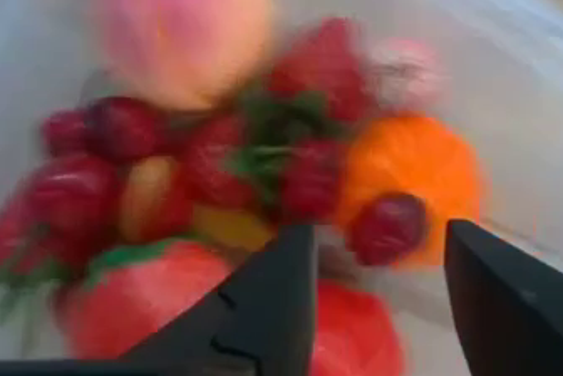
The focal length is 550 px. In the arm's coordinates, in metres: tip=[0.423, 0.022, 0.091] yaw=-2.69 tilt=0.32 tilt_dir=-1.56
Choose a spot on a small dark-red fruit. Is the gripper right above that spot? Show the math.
Small dark-red fruit: pixel (386, 227)
Going straight down, the gripper lands at: (350, 195)
Offset right in the image ≈ 0.010 m
Offset up in the image ≈ -0.009 m
Image right, in the arm's axes = (cos(yaw), sin(yaw)) = (cos(-2.69), sin(-2.69)) = (-0.900, -0.436)
Image up, in the arm's axes = (-sin(yaw), cos(yaw)) = (0.436, -0.900)
Move = offset right · image right + offset up · image up = 0.010 · (-0.900, -0.436) + (-0.009) · (0.436, -0.900) = (-0.013, 0.004) m
New position = tip + move = (0.423, 0.022) + (-0.013, 0.004) = (0.410, 0.026) m
Length of the move = √((-0.013)² + 0.004²) = 0.014 m
Lined up (within 0.02 m)? 0.014 < 0.02, so yes
